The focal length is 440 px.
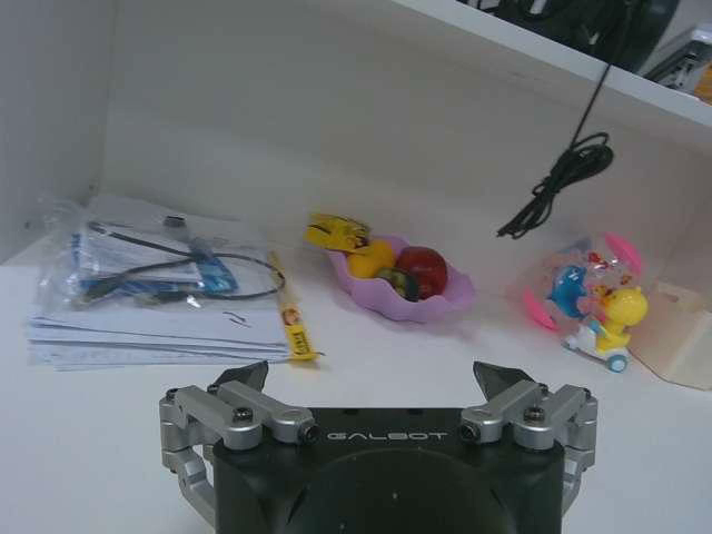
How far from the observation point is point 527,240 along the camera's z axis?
2.360ft

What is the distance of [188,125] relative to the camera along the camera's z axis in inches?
22.93

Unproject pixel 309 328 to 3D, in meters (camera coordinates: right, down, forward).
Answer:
(-0.044, 0.063, 0.470)

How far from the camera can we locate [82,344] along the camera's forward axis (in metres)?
0.336

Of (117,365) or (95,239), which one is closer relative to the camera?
(117,365)

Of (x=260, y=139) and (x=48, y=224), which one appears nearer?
(x=48, y=224)

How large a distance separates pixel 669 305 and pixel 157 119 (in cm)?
78.6

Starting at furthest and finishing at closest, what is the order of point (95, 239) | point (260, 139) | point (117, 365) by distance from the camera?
point (260, 139) → point (95, 239) → point (117, 365)

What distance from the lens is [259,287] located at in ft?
1.562

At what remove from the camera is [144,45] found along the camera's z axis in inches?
21.16

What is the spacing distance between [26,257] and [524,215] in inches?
19.72

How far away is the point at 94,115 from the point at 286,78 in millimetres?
243

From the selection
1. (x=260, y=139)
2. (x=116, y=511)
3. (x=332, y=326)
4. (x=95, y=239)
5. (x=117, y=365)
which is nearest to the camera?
(x=116, y=511)

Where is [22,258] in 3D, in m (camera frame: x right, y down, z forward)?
(-0.323, -0.012, 0.425)

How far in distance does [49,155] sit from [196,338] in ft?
0.879

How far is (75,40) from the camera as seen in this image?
17.72 inches

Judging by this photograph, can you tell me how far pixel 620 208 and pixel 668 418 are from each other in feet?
1.115

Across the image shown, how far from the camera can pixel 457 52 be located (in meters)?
0.496

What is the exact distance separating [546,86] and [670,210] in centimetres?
38.8

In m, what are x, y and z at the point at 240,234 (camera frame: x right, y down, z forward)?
(-0.149, -0.049, 0.590)

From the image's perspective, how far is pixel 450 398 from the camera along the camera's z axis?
43.3 centimetres

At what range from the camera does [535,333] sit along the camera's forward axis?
0.652 m

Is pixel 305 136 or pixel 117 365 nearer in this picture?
pixel 117 365
